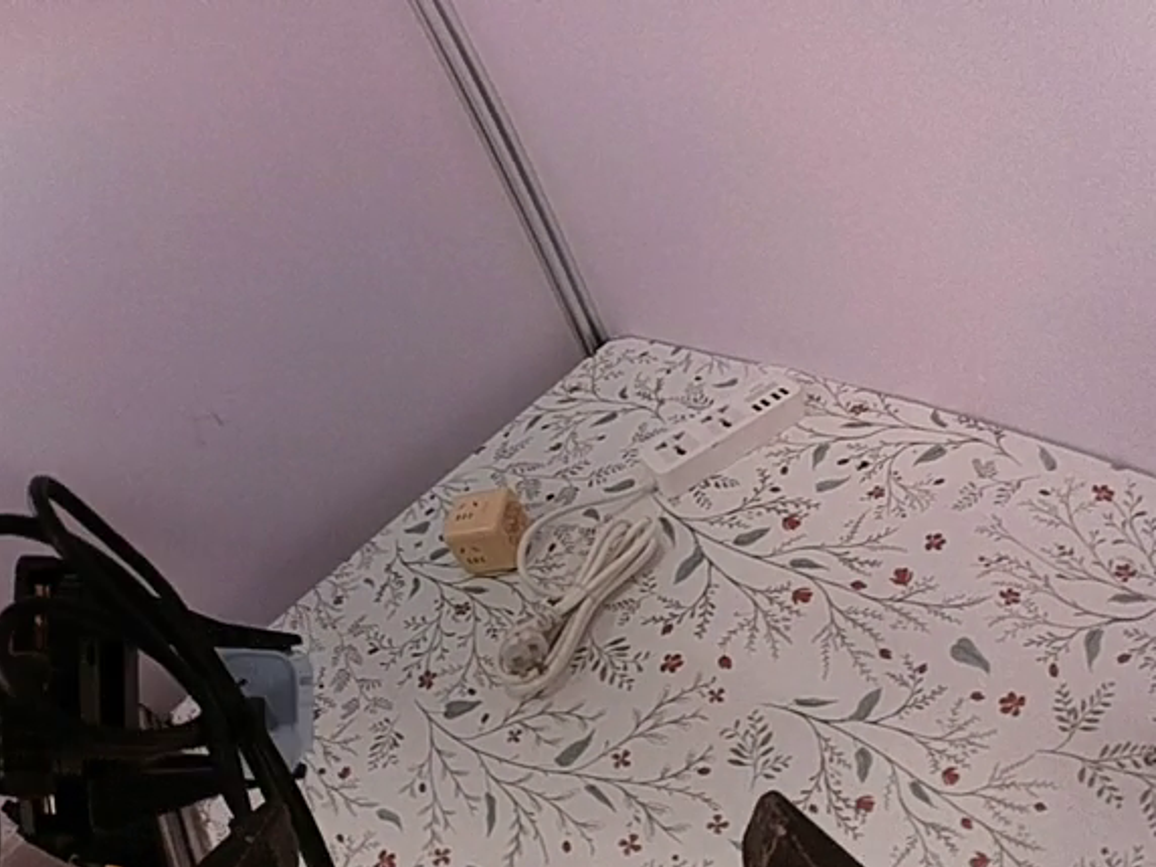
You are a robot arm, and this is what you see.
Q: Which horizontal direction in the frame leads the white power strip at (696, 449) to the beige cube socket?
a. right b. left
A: b. left
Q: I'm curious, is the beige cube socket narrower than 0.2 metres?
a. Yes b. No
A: a. Yes
